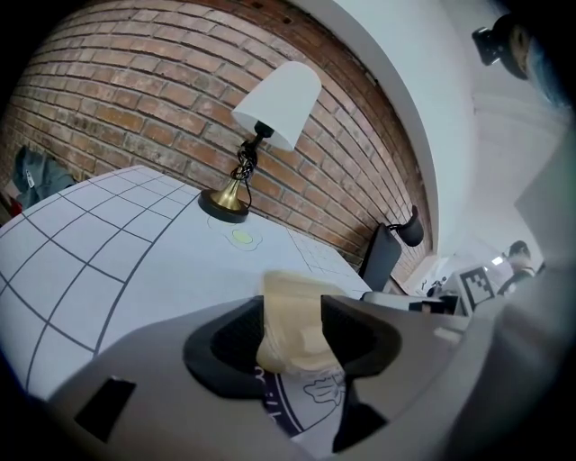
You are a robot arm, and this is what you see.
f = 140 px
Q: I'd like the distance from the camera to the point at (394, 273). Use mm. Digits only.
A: 1321
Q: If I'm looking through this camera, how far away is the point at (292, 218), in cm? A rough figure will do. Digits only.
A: 52
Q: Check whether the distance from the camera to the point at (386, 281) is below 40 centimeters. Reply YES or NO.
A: NO
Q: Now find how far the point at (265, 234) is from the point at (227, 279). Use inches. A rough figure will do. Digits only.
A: 7
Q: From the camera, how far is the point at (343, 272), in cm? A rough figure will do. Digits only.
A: 43
